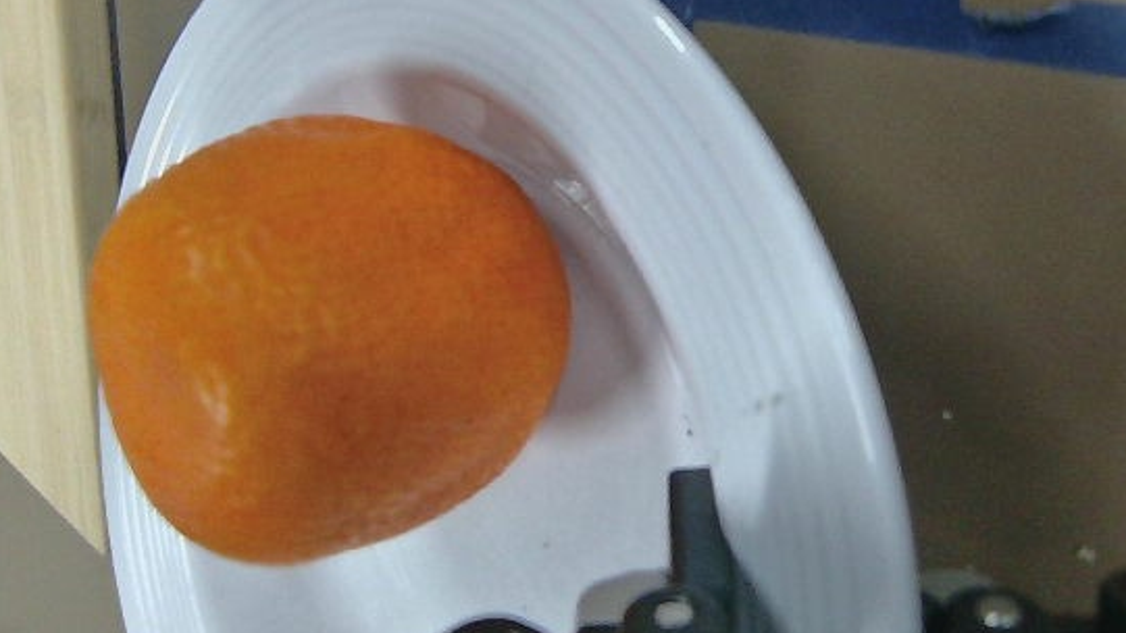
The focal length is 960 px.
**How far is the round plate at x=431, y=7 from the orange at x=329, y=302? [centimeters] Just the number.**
5.1

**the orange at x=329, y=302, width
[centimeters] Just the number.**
7.7

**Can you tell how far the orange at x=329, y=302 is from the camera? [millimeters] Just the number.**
142

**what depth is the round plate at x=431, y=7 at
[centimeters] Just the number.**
15.9

